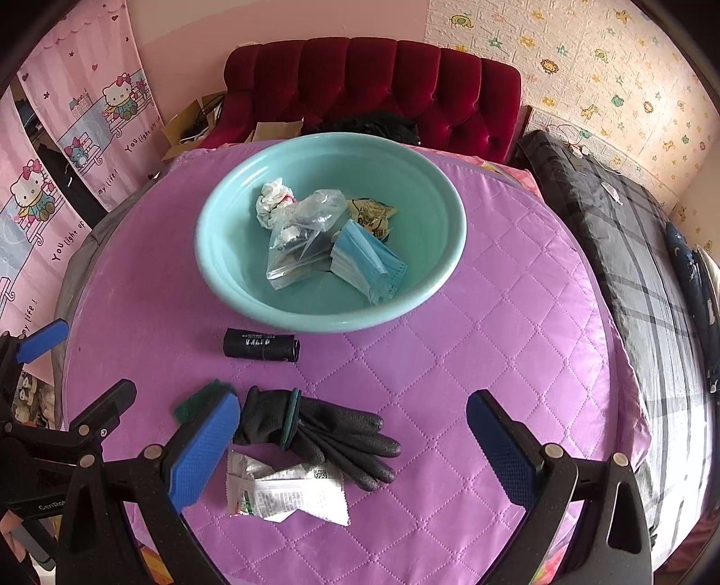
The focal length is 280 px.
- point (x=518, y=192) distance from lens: 388 millimeters
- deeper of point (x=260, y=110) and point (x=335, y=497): Point (x=260, y=110)
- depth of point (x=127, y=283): 313 millimeters
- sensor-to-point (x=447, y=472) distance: 225 millimeters
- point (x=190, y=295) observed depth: 310 millimeters
